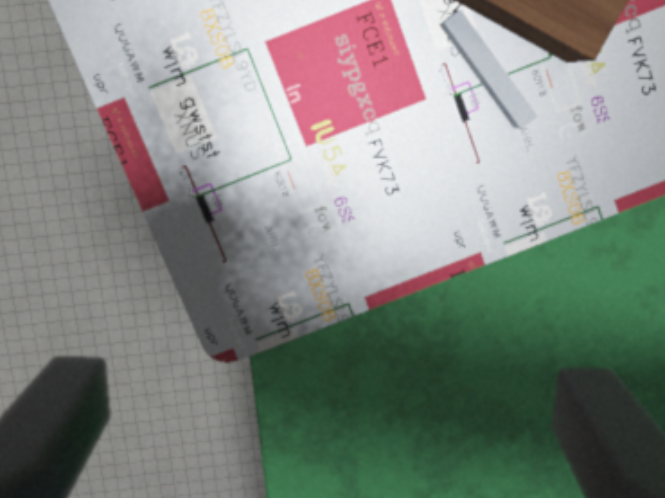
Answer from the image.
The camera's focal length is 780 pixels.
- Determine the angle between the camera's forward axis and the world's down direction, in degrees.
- 12 deg
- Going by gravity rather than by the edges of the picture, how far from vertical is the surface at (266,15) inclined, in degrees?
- 90 deg
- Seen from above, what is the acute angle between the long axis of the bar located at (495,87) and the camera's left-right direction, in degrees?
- 52 deg
